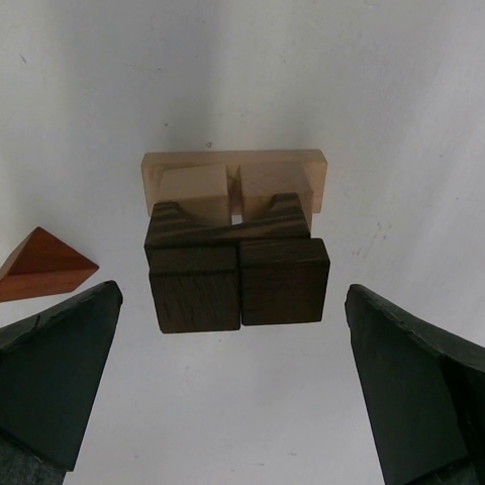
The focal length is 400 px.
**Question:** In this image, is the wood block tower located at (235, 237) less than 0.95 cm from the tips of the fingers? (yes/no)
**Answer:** No

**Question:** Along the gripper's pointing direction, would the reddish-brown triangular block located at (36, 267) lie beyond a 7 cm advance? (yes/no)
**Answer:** No

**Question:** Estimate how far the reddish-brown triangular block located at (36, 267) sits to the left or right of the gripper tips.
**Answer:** 10.3 cm left

